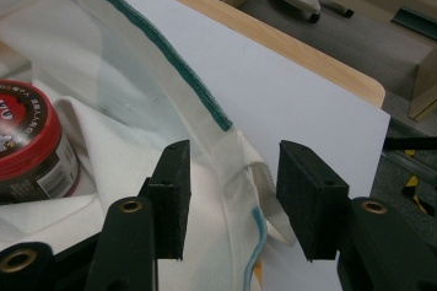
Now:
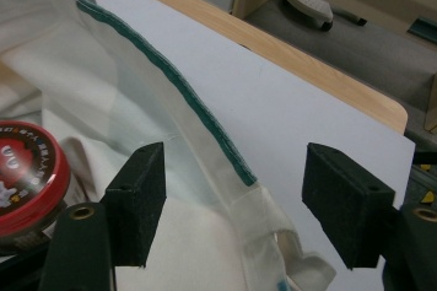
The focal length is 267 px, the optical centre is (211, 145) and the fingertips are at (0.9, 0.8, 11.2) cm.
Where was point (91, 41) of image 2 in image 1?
[76, 10]
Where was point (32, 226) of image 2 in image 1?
[27, 174]
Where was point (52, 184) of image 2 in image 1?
[44, 134]
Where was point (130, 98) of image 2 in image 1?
[117, 65]
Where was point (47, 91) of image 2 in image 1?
[35, 61]
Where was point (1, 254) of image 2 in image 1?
out of view
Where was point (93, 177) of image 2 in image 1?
[83, 138]
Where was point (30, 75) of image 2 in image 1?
[17, 44]
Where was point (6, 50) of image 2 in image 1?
out of view
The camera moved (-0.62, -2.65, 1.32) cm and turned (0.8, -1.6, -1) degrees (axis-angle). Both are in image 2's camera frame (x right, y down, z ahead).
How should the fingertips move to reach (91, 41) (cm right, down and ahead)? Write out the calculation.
Match in image 1: (76, 10)
Lens distortion: small
Corrected for the turn = (76, 10) rotated by (-0.8, 1.6, 1) degrees = (88, 14)
Shift in y = 14 - 41 = -27 px
Pixels from centre = 14 - 145 = -131 px
Depth = (focal length * move down - pixels from centre * move ahead) / shift = (267 * (-2.65) - (-131) * 1.32) / (-27) = (-707.55 - (-172.92)) / (-27) = -534.63 / (-27) = 19.8 cm
Right of the camera = (x - centre x) * depth / focal length = (91 - 211) * 19.8 / 267 = -8.9 cm
Down from the camera = (y - centre y) * depth / focal length = (41 - 145) * 19.8 / 267 = -7.7 cm
From the fingertips = (right, down, depth) - fingertips = (-8.9, -7.7, 19.8) - (0.9, 0.8, 11.2) = (-9.8, -8.5, 8.6) cm
Between the fingers? no
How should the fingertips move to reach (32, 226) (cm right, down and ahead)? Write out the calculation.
Match in image 1: (27, 174)
Lens distortion: small
Corrected for the turn = (27, 174) rotated by (-0.8, 1.6, 1) degrees = (37, 174)
Shift in y = 174 - 226 = -52 px
Pixels from centre = 174 - 145 = 29 px
Depth = (focal length * move down - pixels from centre * move ahead) / shift = (267 * (-2.65) - 29 * 1.32) / (-52) = (-707.55 - 38.28) / (-52) = -745.83 / (-52) = 14.3 cm
Right of the camera = (x - centre x) * depth / focal length = (32 - 211) * 14.3 / 267 = -9.6 cm
Down from the camera = (y - centre y) * depth / focal length = (226 - 145) * 14.3 / 267 = 4.3 cm
From the fingertips = (right, down, depth) - fingertips = (-9.6, 4.3, 14.3) - (0.9, 0.8, 11.2) = (-10.5, 3.5, 3.1) cm
Between the fingers? no
